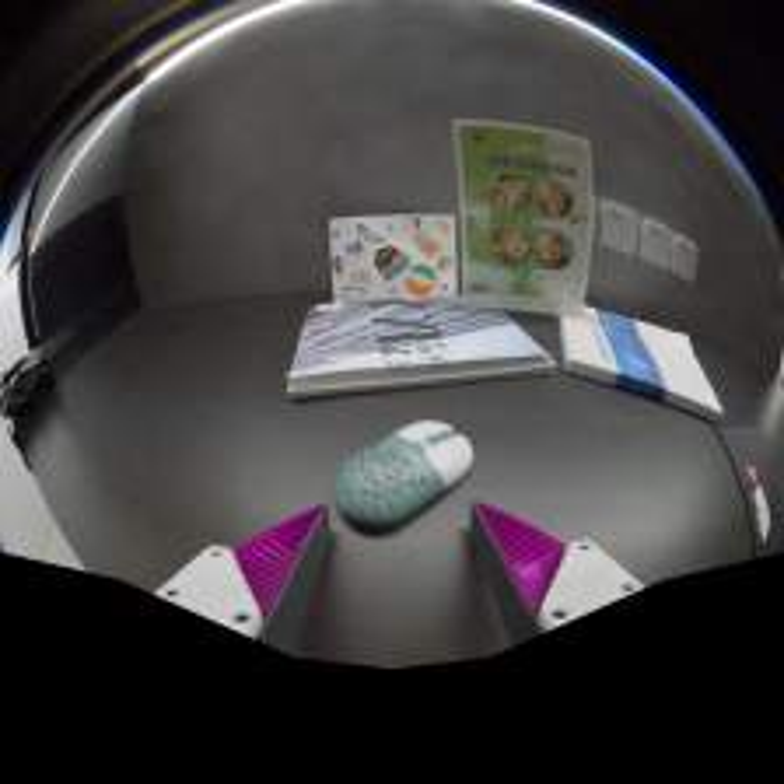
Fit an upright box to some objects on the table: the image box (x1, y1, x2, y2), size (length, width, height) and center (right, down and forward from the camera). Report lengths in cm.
- green and white computer mouse: [336, 420, 472, 532]; [10.2, 5.6, 2.8]; [0.9, 5.9, 21.2] cm

